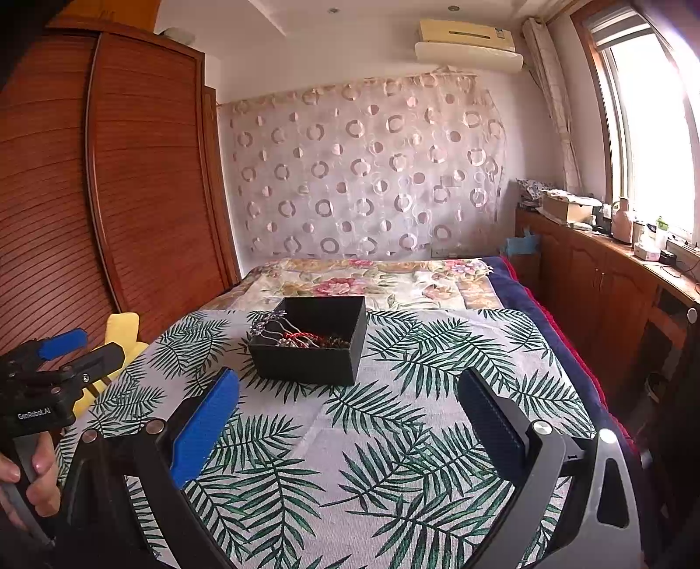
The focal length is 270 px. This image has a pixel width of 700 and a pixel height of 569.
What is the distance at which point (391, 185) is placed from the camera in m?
1.949

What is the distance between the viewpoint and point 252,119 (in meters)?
1.831

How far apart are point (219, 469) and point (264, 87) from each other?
2.529m

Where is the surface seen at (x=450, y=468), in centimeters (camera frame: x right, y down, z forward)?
(8.9, 15.2, 18.8)

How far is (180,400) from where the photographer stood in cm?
28.8

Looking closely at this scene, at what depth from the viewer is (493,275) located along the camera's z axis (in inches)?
47.16

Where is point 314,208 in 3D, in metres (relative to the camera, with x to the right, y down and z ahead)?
(-0.282, -0.711, 2.115)

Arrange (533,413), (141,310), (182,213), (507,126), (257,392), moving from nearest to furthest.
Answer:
(533,413)
(257,392)
(141,310)
(182,213)
(507,126)

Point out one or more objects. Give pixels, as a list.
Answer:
- wooden cabinet [613, 280]

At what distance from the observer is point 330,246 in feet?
7.317

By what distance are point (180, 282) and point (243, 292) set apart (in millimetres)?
314

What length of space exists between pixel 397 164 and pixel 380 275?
1060 mm

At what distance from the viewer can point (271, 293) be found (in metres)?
1.228

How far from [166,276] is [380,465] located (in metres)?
1.142

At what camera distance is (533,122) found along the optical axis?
147.0 centimetres

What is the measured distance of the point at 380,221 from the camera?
2087 mm

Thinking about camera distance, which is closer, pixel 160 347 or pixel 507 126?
pixel 160 347

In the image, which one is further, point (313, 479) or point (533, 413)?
point (533, 413)
